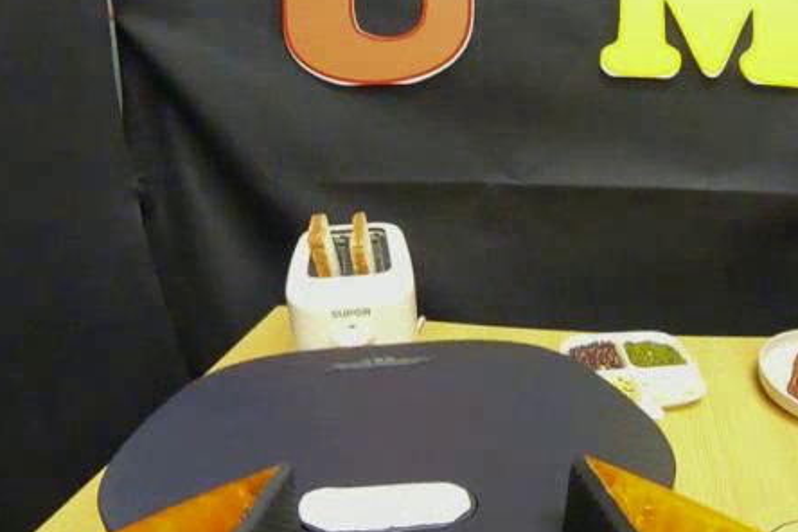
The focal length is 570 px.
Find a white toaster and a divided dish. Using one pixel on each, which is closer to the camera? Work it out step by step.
White toaster: at (353, 293), depth: about 48.9 cm
Divided dish: at (638, 360), depth: about 60.3 cm
Comparison: 48.9 < 60.3
Closer to the camera: white toaster
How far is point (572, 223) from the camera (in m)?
0.764
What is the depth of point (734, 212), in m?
0.721
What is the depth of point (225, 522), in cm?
11.4
